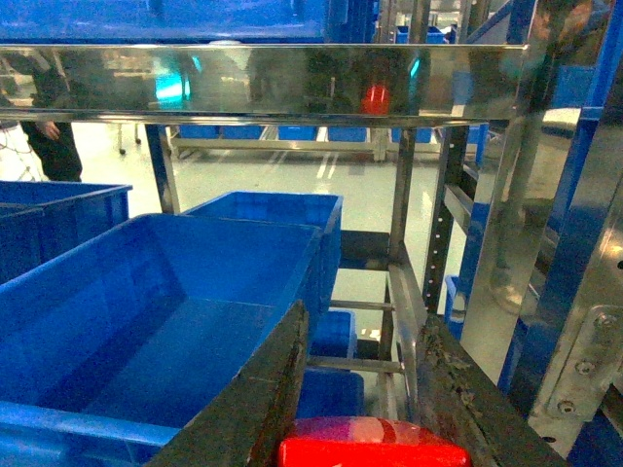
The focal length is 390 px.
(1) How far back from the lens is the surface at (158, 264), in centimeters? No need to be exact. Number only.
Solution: 70
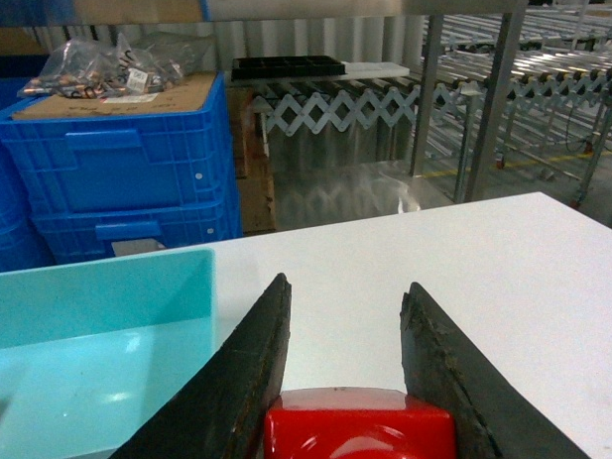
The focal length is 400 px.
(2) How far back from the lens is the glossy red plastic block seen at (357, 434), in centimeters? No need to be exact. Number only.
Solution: 6
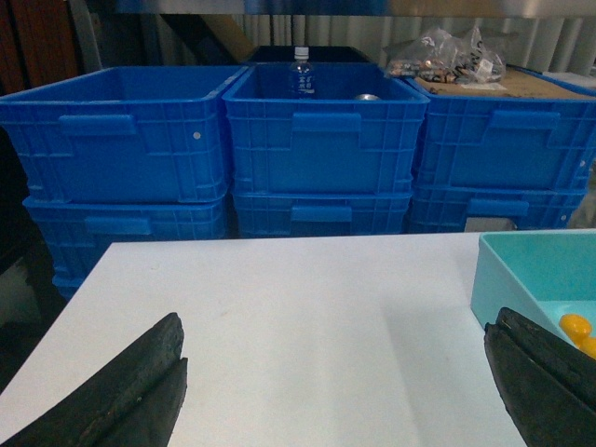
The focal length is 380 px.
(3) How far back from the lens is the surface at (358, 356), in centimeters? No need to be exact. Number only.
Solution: 41
